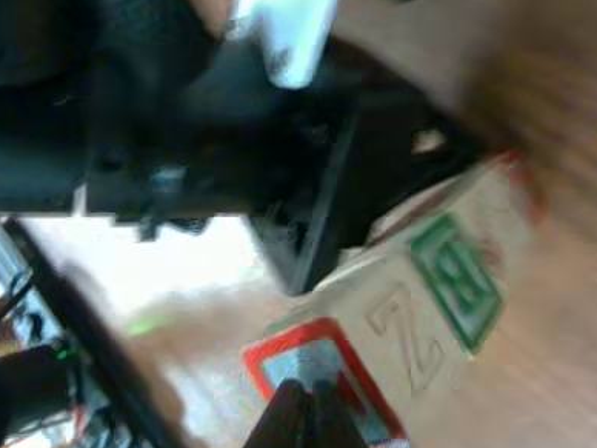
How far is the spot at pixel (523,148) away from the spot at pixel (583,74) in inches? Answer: 1.4
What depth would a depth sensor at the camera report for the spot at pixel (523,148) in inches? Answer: 8.1
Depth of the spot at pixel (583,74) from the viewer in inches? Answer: 7.4
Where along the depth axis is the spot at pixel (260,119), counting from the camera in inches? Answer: 5.7
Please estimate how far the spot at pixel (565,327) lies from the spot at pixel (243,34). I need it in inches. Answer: 6.7
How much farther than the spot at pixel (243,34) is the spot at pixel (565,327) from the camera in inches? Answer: 1.9
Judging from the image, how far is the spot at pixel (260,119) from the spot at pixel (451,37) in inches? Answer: 4.8
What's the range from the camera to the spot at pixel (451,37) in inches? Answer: 8.7
